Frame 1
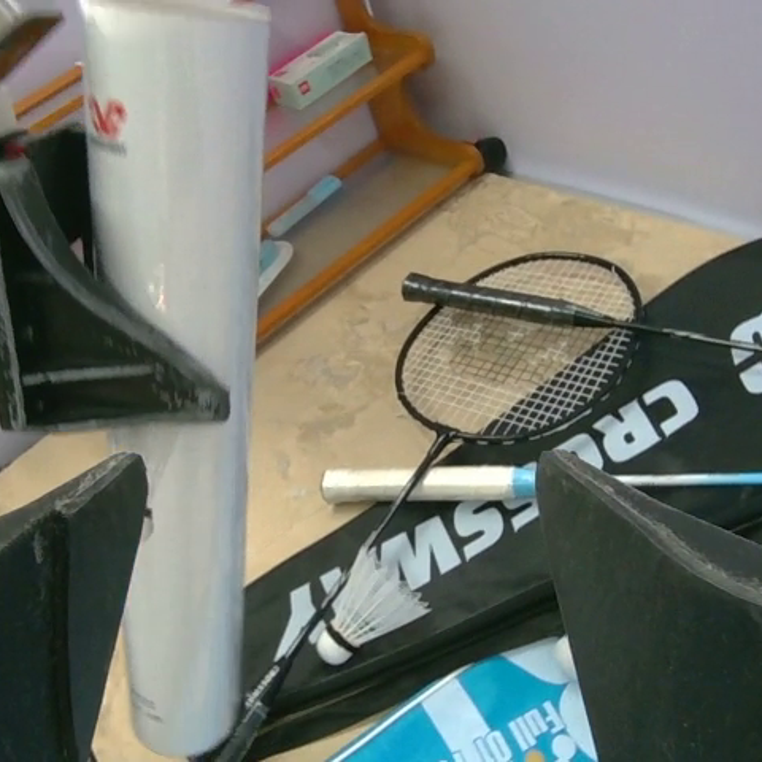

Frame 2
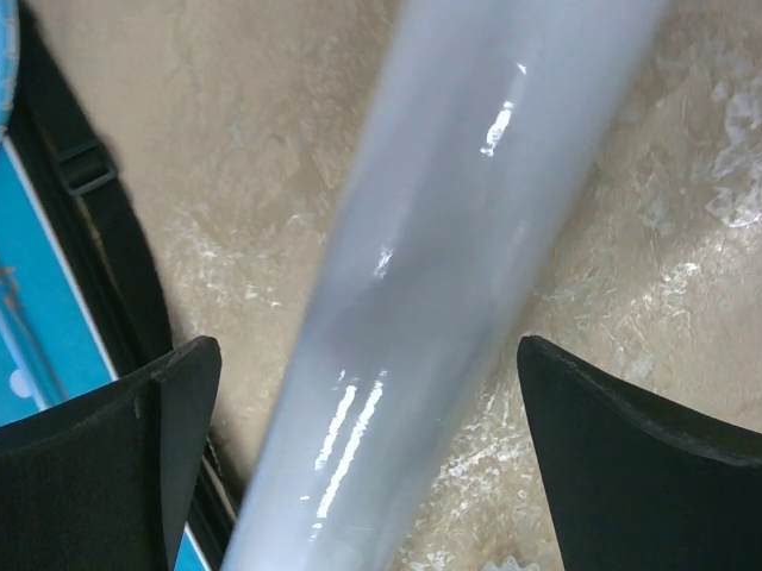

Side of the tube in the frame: right.
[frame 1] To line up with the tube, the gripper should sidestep left.
